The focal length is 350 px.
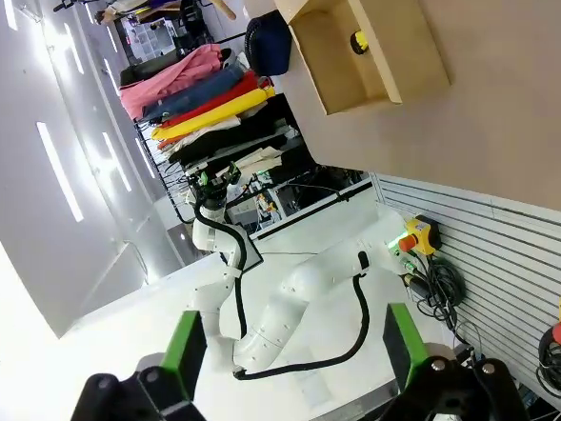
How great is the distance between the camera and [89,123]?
4470 millimetres

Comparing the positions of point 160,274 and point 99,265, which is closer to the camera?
point 99,265

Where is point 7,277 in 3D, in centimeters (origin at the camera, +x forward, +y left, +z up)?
(171.0, 179.3, -42.9)

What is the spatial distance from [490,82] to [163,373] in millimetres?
396

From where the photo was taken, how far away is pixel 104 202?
12.882 feet

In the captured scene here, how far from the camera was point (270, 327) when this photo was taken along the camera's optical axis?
859mm

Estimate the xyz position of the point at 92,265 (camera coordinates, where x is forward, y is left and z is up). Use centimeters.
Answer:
(290.7, 178.5, -51.3)

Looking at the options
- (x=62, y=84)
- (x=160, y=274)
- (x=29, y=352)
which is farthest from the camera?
(x=160, y=274)

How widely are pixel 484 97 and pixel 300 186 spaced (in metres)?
3.017

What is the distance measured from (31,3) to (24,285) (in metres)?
4.025

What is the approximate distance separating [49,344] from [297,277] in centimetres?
199.4

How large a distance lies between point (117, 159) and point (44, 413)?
4210 mm

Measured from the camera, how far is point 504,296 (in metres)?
0.636

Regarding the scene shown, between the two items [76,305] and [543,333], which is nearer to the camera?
[543,333]

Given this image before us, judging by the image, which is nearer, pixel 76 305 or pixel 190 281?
pixel 190 281

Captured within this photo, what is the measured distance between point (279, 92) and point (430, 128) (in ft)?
5.523

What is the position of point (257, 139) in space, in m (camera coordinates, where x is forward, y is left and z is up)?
(2.028, 0.138, 0.425)

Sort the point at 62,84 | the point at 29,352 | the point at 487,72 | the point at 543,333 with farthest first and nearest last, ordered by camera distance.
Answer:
1. the point at 62,84
2. the point at 29,352
3. the point at 543,333
4. the point at 487,72

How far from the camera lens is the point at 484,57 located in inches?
11.89

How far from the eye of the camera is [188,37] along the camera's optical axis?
693.4 cm

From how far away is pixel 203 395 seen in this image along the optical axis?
2.110 m

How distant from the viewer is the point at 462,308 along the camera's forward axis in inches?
33.27

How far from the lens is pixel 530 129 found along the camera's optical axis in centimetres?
28.9
